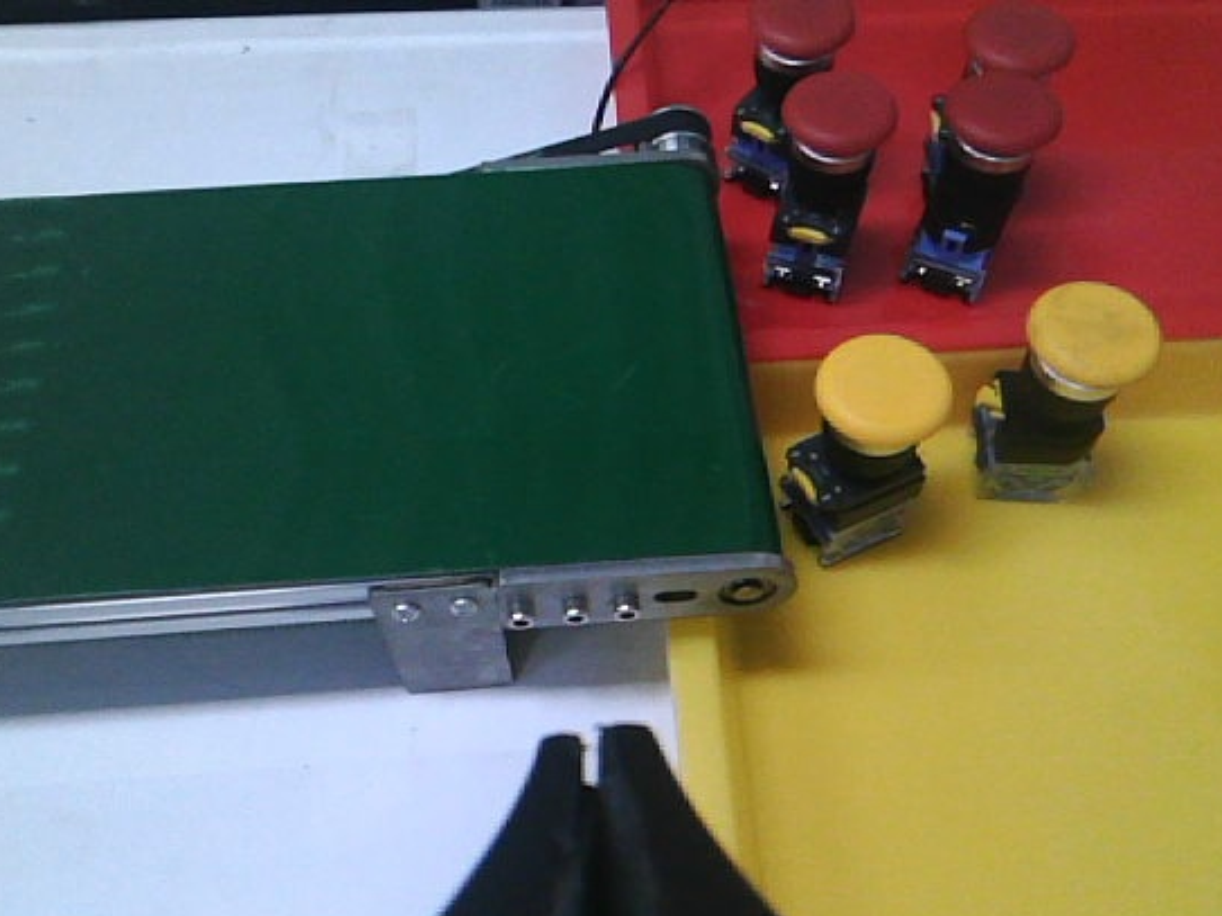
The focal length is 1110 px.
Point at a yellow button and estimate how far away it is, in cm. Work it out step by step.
Location: (881, 388)
Endpoints: (843, 344), (922, 437)
Size in the image = sqrt((922 - 843)^2 + (437 - 344)^2) = 122 px
Actual size: about 3.5 cm
Distance = focal length * actual size / size in the image = 1110 * 3.5 / 122 = 31.8 cm
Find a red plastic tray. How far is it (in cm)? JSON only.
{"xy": [1175, 185], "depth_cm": 45.7}
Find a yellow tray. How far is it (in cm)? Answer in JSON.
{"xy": [1011, 759], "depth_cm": 33.3}
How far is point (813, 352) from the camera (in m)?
0.377
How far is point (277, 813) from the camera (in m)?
0.331
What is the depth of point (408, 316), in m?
0.335
